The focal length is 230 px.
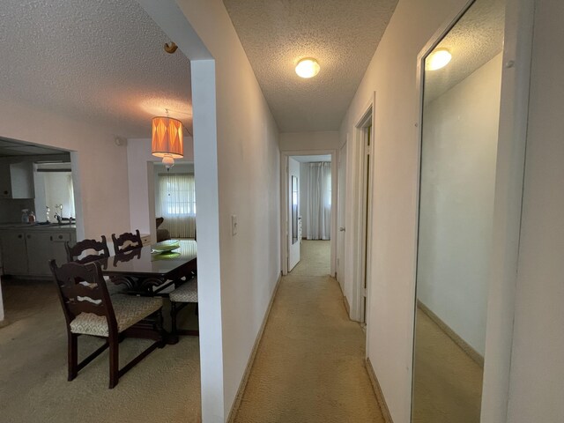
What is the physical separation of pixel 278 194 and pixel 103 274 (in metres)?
2.46

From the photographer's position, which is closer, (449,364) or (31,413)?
(449,364)

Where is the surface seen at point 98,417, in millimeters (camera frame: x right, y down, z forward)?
(-1133, 1269, 1447)

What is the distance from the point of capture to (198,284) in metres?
1.25

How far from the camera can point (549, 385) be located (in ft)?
1.58

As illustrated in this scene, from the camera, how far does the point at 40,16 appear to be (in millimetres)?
1351

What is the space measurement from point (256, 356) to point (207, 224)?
1.39 meters

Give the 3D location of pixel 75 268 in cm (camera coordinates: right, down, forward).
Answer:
(-140, 39, 159)

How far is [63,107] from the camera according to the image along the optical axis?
8.93ft

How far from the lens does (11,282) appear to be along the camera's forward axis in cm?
372

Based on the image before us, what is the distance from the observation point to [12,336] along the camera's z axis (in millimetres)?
2289

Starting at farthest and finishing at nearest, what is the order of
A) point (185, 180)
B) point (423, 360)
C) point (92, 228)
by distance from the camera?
point (185, 180) > point (92, 228) > point (423, 360)

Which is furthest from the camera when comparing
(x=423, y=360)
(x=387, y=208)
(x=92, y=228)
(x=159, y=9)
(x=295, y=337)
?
(x=92, y=228)

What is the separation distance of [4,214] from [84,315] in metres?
4.53

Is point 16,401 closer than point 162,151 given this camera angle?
Yes

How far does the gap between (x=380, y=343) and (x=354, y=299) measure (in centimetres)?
99

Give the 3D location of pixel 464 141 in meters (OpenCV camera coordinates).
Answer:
(0.64, -0.25, 0.82)

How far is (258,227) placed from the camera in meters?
2.26

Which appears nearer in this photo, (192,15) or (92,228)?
(192,15)

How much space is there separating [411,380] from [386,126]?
4.52 feet

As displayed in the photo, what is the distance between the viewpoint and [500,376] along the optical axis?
0.59 metres

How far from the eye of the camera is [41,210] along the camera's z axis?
437 cm

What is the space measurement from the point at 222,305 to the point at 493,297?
113 centimetres
